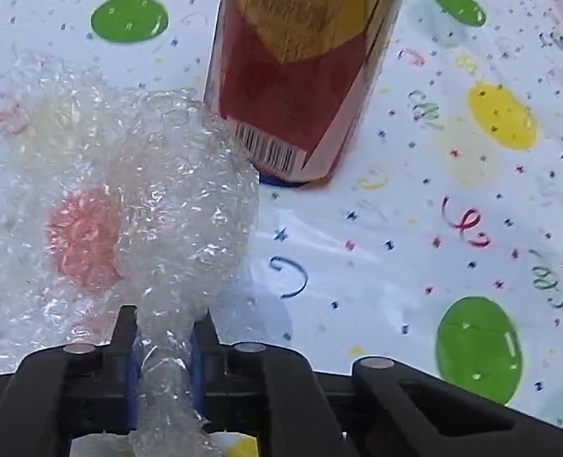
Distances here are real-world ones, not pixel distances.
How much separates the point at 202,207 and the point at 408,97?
177 mm

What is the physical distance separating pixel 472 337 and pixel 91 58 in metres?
0.215

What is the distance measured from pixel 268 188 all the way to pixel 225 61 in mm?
54

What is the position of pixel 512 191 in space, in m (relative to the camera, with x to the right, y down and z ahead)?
(0.113, -0.016, 0.266)

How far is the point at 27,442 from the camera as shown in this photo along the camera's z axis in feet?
0.214

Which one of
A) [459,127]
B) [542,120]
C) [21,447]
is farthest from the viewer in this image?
[542,120]

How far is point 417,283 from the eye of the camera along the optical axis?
0.223 meters

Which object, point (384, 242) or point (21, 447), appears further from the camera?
point (384, 242)

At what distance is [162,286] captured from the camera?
0.452 ft

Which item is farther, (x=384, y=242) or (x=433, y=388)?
(x=384, y=242)

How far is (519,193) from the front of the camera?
267mm

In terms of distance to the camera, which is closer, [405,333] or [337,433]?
[337,433]

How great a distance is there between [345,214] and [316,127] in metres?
0.041

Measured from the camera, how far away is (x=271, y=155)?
22.8 cm

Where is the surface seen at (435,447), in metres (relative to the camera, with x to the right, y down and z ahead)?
(0.021, 0.028, 0.070)

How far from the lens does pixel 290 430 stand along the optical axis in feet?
0.251

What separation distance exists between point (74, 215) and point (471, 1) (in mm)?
318

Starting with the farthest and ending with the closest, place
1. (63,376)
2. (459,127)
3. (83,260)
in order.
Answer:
(459,127)
(83,260)
(63,376)

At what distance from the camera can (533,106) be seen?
314 mm

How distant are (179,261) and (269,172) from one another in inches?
3.94

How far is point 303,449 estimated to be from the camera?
0.234 ft

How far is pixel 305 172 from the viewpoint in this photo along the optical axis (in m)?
0.232

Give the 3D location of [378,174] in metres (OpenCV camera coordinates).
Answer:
(0.043, -0.023, 0.254)
